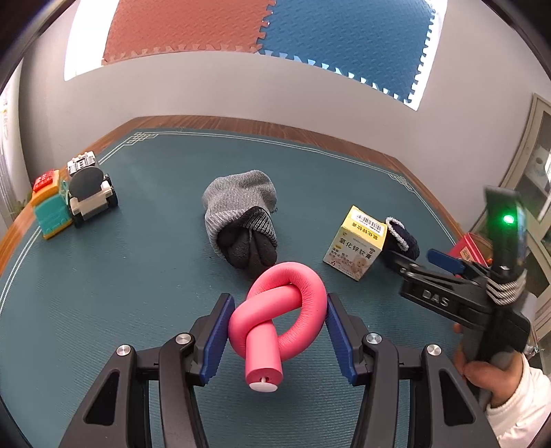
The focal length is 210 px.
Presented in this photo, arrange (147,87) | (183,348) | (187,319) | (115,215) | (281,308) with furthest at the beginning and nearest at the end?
(147,87) > (115,215) > (187,319) > (281,308) > (183,348)

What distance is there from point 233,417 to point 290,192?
0.281 m

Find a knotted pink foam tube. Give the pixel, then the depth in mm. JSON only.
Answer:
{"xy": [279, 310], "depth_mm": 106}

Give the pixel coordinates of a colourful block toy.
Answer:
(48,206)

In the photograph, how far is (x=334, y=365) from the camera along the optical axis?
0.144 meters

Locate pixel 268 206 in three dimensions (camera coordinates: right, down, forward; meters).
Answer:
(-0.010, -0.037, 0.213)

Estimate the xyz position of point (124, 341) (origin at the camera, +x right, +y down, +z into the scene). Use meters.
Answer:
(-0.117, 0.075, 0.116)

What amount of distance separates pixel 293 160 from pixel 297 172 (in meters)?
0.051

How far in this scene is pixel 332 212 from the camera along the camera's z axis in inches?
11.53

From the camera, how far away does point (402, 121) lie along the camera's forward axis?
0.595m

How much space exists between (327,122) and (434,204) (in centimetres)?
42.6

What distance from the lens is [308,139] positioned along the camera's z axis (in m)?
0.543

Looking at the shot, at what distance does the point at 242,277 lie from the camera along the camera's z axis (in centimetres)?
18.6

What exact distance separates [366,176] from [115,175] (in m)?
0.498

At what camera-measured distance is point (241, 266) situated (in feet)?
0.564

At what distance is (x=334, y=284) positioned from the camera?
203 millimetres

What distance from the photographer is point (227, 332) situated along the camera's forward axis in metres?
0.099

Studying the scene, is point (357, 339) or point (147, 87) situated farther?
point (147, 87)

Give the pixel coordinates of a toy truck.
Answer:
[87,191]

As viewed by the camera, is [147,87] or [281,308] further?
[147,87]
